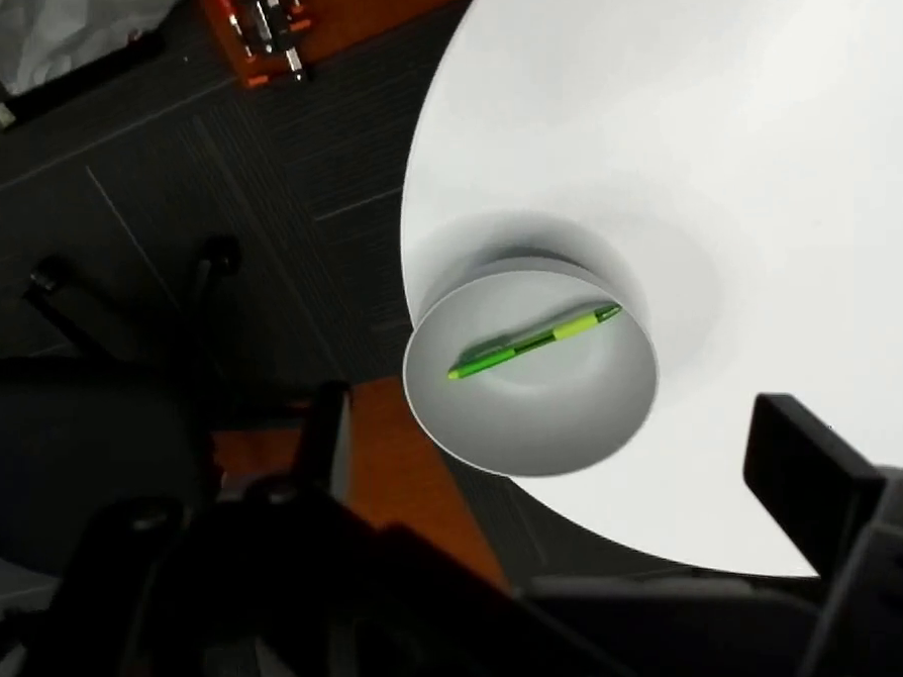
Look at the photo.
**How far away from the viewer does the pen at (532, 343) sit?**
Roughly 52.9 cm.

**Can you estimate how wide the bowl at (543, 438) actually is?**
Roughly 16.7 cm.

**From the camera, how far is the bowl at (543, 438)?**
Roughly 54.3 cm.

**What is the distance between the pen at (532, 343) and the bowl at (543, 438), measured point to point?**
Roughly 7.2 cm.

